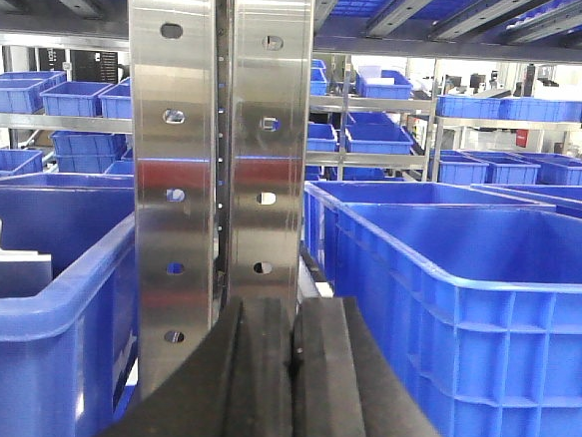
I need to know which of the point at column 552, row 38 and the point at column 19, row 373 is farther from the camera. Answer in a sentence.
My answer is the point at column 552, row 38.
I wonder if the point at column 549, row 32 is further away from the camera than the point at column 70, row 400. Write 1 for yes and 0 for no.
1
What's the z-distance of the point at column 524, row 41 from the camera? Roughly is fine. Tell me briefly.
About 1067mm.
